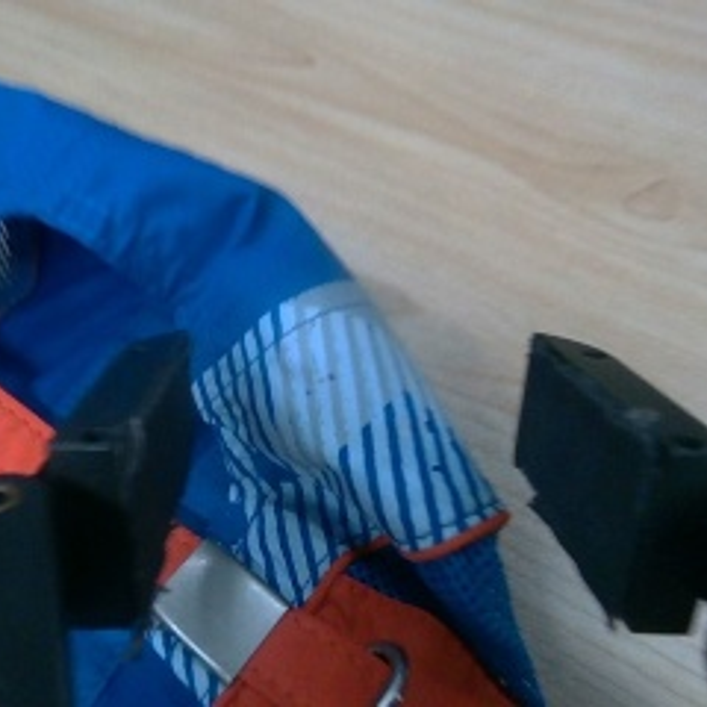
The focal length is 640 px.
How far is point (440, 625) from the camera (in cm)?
10.5
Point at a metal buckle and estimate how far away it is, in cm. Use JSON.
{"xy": [216, 605], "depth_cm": 10.6}
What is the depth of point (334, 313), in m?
0.104
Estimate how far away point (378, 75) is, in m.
0.191
